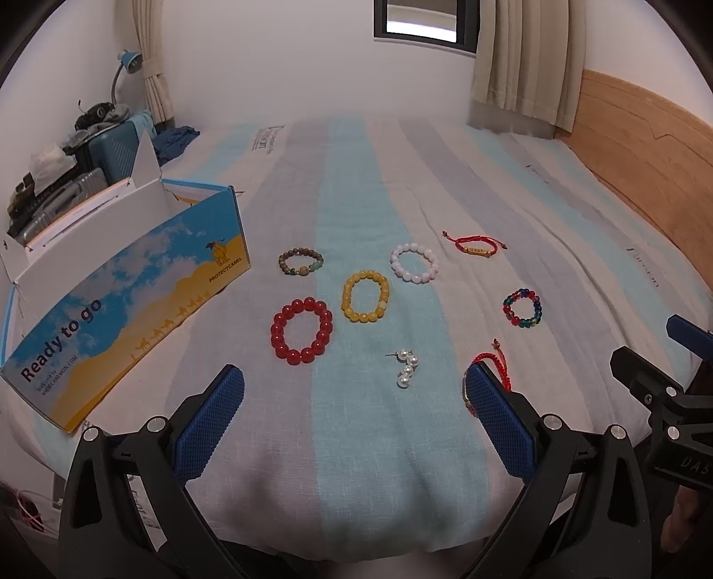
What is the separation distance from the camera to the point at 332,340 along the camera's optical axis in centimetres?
27.7

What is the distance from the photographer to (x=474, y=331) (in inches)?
11.16

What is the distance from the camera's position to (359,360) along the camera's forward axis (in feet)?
0.854

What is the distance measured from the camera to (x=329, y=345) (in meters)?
0.272

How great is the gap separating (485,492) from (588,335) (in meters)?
0.262

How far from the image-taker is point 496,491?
0.160 m

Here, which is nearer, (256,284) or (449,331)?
(449,331)

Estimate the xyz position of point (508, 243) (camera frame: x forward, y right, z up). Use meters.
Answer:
(0.416, 0.267, 0.085)

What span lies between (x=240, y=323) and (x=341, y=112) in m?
1.139

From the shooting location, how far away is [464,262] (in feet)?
1.214

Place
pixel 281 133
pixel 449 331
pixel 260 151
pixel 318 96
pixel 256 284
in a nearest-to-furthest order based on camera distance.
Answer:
pixel 449 331 < pixel 256 284 < pixel 260 151 < pixel 281 133 < pixel 318 96

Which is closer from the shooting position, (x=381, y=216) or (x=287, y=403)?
(x=287, y=403)

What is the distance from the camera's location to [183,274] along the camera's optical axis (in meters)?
0.261

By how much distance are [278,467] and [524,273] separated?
1.315ft

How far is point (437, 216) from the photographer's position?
48.2 cm

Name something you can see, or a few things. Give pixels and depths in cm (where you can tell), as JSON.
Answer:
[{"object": "bracelets", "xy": [302, 331]}, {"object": "open box", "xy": [134, 285], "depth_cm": 20.7}]

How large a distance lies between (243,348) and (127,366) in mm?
146

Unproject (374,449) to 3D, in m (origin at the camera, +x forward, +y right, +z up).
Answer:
(0.196, 0.017, -0.127)
